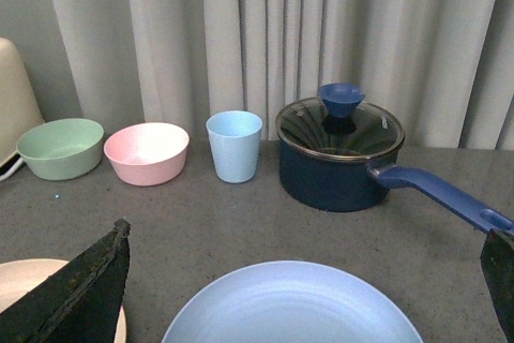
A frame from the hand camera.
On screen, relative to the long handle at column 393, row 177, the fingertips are lower.
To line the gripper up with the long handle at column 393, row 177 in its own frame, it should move 0.13 m to the right and 0.20 m down.
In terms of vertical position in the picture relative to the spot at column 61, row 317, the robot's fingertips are further up.
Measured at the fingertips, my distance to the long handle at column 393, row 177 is 0.39 m.
